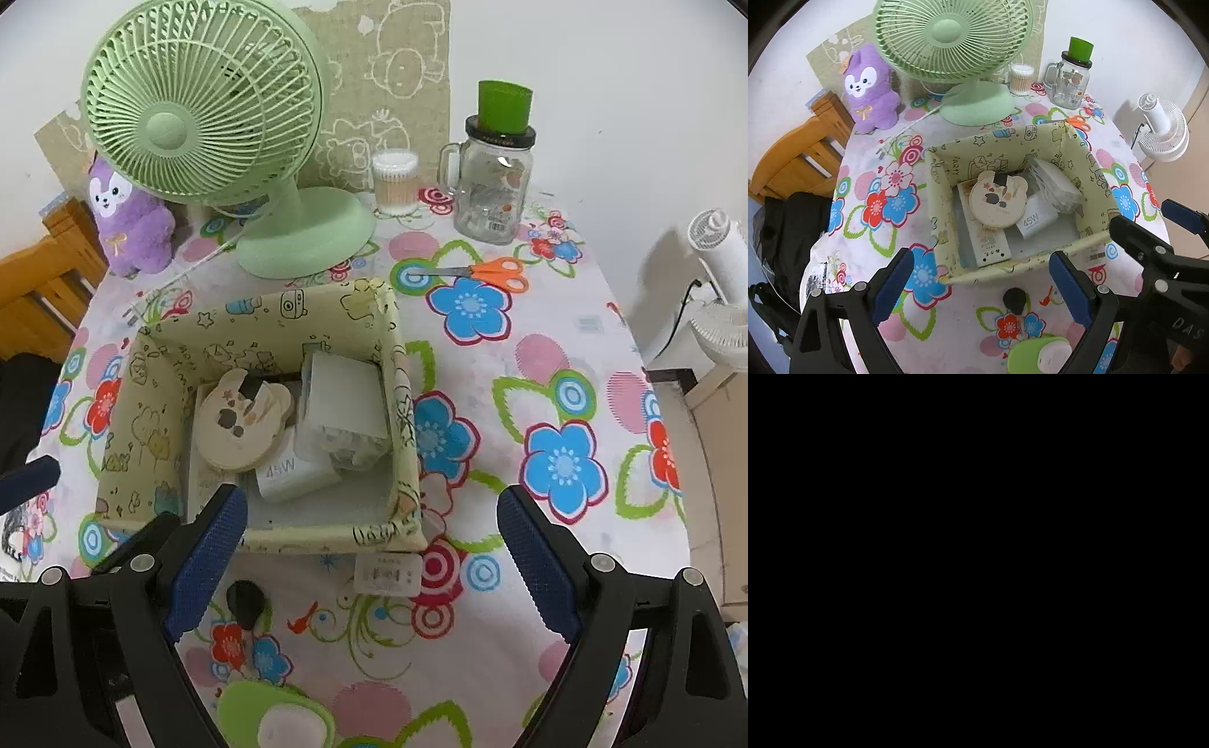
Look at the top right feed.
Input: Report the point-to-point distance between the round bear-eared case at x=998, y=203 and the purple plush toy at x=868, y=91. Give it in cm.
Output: 35.9 cm.
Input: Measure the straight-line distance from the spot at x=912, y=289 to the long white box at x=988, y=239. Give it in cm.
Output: 13.8 cm.
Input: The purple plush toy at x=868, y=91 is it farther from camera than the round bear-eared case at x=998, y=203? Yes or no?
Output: Yes.
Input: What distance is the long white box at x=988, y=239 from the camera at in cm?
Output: 22.2 cm.
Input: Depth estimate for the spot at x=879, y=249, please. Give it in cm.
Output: 25.1 cm.
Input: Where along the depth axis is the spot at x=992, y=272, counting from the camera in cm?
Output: 14.2 cm.
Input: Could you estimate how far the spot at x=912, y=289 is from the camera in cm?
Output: 22.6 cm.
